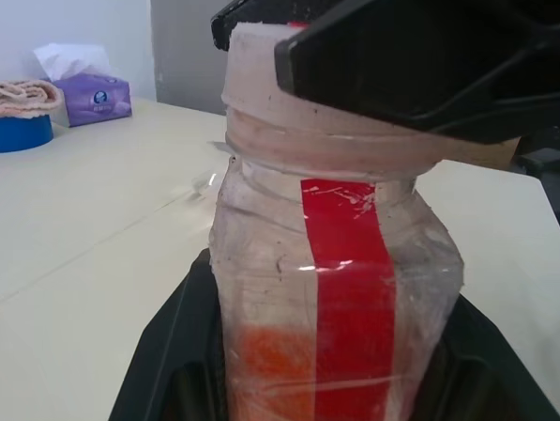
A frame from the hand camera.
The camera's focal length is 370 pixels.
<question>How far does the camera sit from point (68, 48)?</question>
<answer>24.4 inches</answer>
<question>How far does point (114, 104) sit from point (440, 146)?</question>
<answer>27.6 inches</answer>
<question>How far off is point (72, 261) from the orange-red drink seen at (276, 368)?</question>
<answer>11.6 inches</answer>
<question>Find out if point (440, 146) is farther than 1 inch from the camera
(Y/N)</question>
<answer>Y</answer>
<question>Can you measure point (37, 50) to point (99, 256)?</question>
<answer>18.5 inches</answer>
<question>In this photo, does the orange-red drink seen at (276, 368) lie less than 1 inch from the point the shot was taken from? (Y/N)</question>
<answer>N</answer>
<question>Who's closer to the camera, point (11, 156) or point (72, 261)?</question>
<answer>point (72, 261)</answer>
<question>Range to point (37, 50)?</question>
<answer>23.2 inches</answer>
